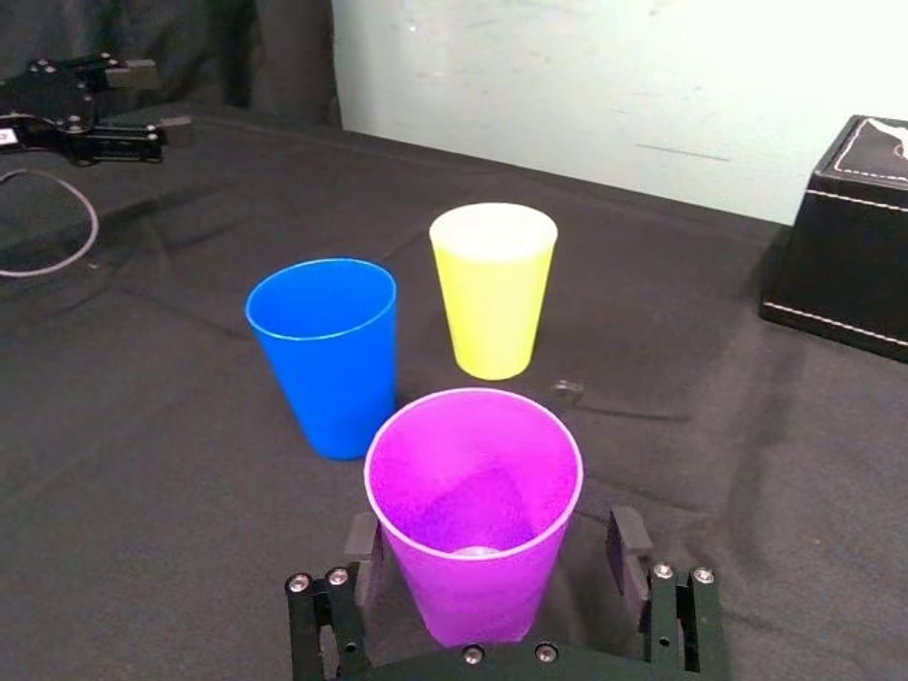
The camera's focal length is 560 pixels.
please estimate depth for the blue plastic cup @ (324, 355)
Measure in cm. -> 21.9 centimetres
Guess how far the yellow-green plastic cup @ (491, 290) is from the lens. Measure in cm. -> 26.8 centimetres
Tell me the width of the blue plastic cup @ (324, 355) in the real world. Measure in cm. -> 5.5 centimetres
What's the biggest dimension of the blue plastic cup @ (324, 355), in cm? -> 9.4 centimetres
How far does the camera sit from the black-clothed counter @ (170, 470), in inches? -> 10.7 inches
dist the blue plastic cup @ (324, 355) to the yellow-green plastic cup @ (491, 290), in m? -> 0.090 metres
